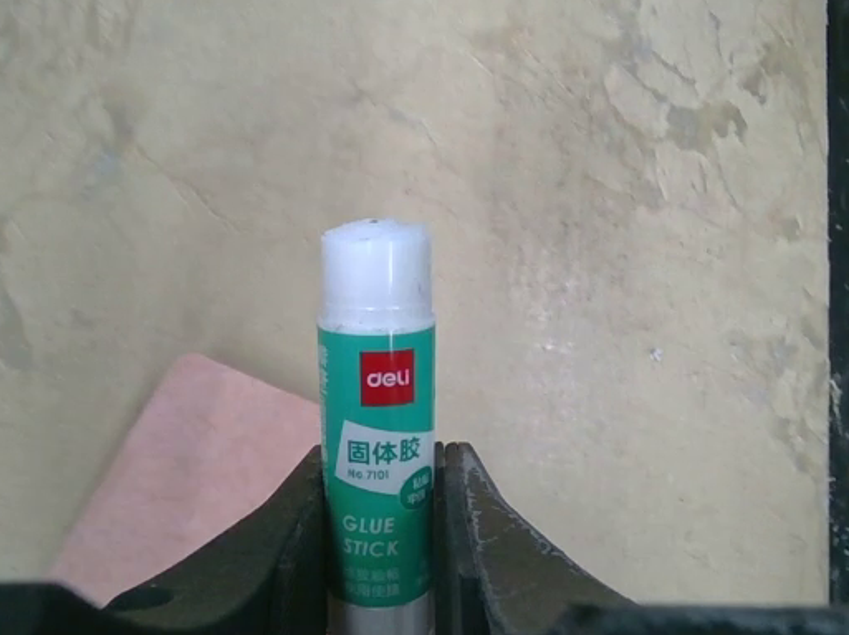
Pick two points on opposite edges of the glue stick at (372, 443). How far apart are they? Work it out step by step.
Physical span ≈ 1.8 cm
Edge pixels: (323, 443), (432, 443)
Apparent span = 432 − 323 = 109 px
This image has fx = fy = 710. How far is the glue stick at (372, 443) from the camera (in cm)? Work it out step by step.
Distance = focal length × physical span ÷ apparent span = 710 × 1.8 ÷ 109 = 11.7 cm
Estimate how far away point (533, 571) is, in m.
0.087
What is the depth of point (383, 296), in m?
0.110
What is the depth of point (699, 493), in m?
0.330
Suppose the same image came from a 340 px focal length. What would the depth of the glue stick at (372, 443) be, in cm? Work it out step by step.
Distance = focal length × physical span ÷ apparent span = 340 × 1.8 ÷ 109 = 5.6 cm
